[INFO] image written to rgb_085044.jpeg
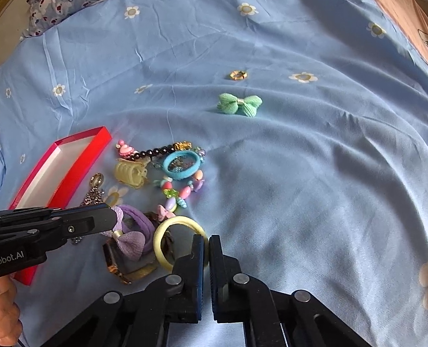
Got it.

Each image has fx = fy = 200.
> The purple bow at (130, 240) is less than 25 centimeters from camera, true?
Yes.
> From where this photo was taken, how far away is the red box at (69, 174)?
23.5 centimeters.
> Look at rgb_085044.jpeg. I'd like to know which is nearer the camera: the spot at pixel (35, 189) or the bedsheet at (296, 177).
The bedsheet at (296, 177).
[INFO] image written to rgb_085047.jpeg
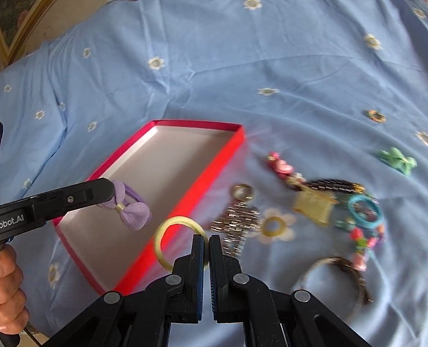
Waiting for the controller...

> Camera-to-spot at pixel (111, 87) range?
56.1 centimeters.
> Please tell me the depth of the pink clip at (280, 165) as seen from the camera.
23.1 centimeters.
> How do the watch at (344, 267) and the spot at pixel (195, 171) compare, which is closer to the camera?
The watch at (344, 267).
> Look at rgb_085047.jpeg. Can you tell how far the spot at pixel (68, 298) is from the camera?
17.0 centimeters.
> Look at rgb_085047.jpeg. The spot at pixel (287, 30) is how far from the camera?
38.3 centimeters.
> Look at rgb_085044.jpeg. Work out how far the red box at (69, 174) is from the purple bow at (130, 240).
18.8 centimeters.
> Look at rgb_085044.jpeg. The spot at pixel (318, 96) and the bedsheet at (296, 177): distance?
13.7 centimeters.
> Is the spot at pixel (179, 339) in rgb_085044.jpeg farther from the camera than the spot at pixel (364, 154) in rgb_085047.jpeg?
No.
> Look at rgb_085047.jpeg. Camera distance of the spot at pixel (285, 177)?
22.7 centimeters.
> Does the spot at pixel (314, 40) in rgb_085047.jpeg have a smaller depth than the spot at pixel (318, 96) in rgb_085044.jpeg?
No.
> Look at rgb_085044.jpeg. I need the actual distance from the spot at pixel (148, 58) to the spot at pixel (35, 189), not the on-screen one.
42.2 centimeters.
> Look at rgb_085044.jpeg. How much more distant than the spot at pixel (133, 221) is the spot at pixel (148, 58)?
28.1 centimeters.
